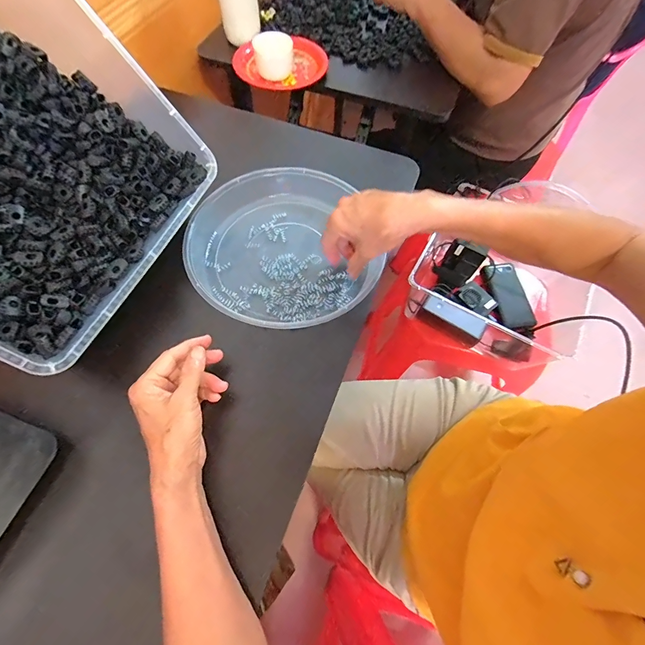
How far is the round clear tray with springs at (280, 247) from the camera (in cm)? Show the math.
Edge pixels: (182, 255), (385, 256)
Physical size: about 25.2 cm
Apparent size = sqrt((385 - 182)^2 + (256 - 255)^2) = 203 px
Focal length: about 330 px
Depth = focal length * physical size / apparent size = 330 * 25.2 / 203 = 41.0 cm
